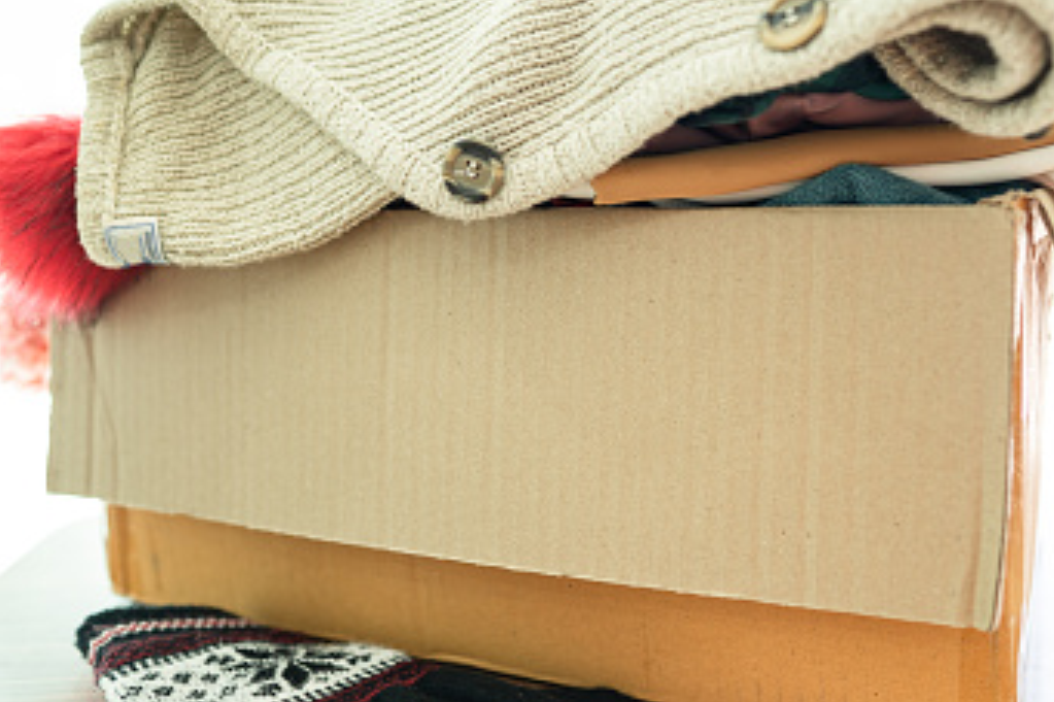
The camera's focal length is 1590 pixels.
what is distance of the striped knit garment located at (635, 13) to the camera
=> 23.8in
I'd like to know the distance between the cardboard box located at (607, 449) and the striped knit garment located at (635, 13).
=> 6.9in
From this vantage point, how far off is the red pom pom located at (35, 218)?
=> 29.8in
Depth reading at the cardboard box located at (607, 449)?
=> 25.3in
